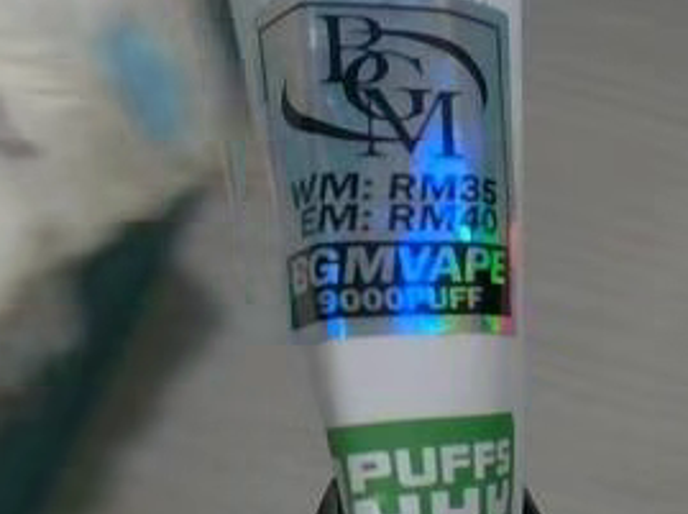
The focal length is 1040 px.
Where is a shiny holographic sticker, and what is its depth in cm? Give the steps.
Pixel: (387, 88)
Opposite edges: (275, 164), (508, 157)
Apparent size = √((508 − 275)² + (164 − 157)²) = 233 px
Physical size ≈ 1.7 cm
Depth = focal length × physical size ÷ apparent size = 1040 × 1.7 ÷ 233 = 7.6 cm
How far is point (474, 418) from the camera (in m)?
0.07
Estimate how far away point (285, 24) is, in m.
0.07
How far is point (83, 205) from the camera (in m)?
0.57
